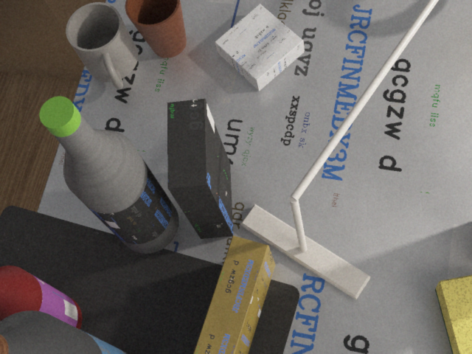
Based on this photo, what's the distance between point (142,240) and point (20,333)? Report lengths in inches. 10.5 in
Of point (155,231) and the bottle near (111,179), which lies nearer to the camera? The bottle near (111,179)
From the camera's viewpoint, is the box near (259,46) closer in than point (20,333)? True or false? False
